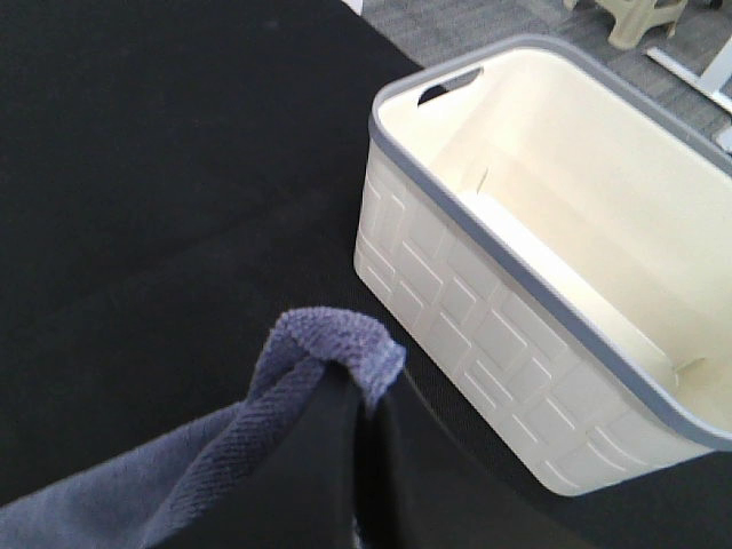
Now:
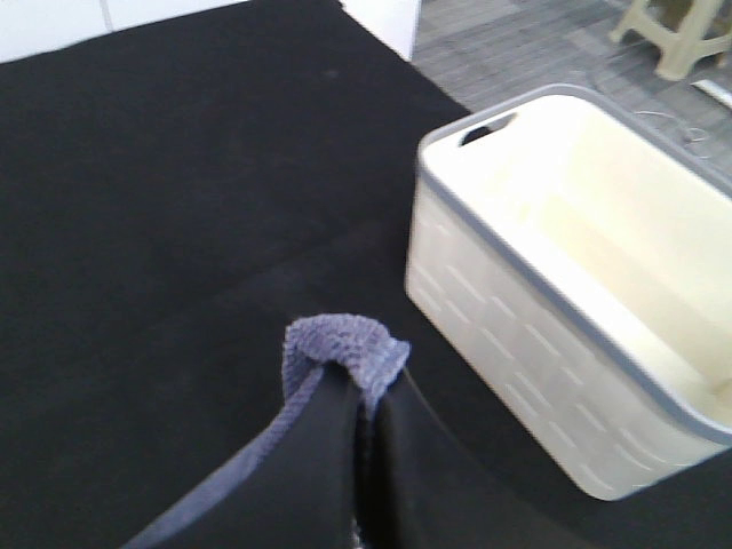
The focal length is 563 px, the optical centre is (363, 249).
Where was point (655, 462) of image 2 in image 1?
[631, 463]
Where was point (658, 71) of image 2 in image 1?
[611, 39]
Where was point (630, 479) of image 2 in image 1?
[602, 478]
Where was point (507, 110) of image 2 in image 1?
[471, 64]
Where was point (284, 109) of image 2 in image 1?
[217, 62]
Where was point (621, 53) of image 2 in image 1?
[575, 20]
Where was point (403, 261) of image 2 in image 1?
[352, 235]
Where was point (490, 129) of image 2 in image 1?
[448, 88]
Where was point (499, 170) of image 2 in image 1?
[458, 134]
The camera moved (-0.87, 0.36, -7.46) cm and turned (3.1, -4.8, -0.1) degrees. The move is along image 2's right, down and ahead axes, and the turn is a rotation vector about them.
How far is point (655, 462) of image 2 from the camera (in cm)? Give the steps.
In image 1: (631, 463)
Lens distortion: small
With the camera's turn undone = (631, 463) rotated by (-3.1, 4.8, 0.1) degrees = (698, 510)
Parallax in y = 510 - 462 = 48 px
Pixels from centre = 510 - 249 = 261 px
Depth = (focal length * move down - pixels from centre * move ahead) / parallax = (563 * 0.36 - 261 * (-7.46)) / 48 = (202.68 - (-1947.06)) / 48 = 2149.74 / 48 = 44.8 cm
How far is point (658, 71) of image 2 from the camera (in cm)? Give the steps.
In image 1: (611, 39)
Lens distortion: small
With the camera's turn undone = (611, 39) rotated by (-3.1, 4.8, 0.1) degrees = (665, 66)
Parallax in x = 665 - 658 = 7 px, too small to triangulate
Depth by eye: about 247.9 cm
